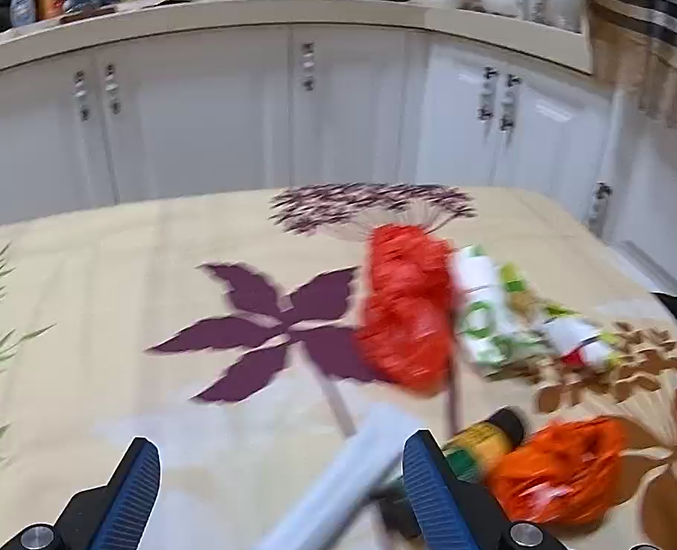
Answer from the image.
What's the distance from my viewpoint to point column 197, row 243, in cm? 30.7 centimeters
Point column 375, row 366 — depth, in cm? 21.5 centimeters
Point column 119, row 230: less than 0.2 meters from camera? no
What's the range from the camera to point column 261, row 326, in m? 0.238 meters
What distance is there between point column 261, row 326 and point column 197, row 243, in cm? 10.2 centimeters
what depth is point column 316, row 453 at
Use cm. 17.6 centimeters
